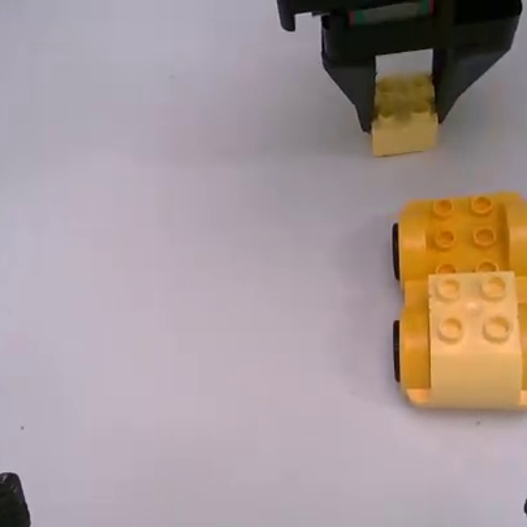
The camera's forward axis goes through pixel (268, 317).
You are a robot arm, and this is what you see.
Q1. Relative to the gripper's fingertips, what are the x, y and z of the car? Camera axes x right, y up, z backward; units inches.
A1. (3.0, 1.6, -3.8)

